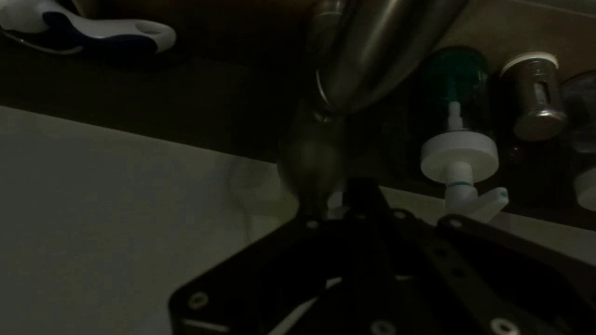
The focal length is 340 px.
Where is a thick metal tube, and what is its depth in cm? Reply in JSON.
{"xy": [394, 29], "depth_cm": 10.4}
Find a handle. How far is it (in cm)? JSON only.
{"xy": [117, 36], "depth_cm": 30.8}
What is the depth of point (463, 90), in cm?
31.5
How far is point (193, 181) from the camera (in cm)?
34.3
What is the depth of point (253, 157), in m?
0.357
